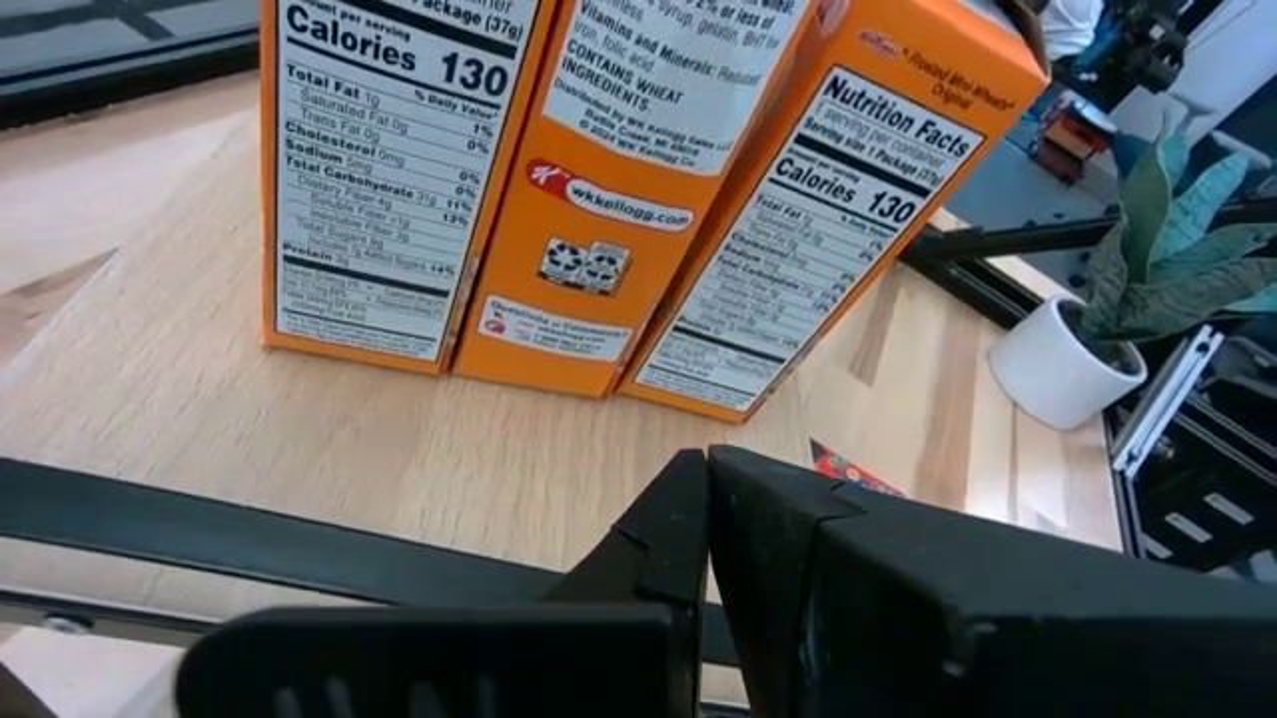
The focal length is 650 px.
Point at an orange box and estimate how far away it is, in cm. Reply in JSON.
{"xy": [396, 76], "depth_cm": 10.8}
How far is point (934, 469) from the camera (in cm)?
47.2
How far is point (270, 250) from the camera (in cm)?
13.4
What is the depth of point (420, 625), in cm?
3.6
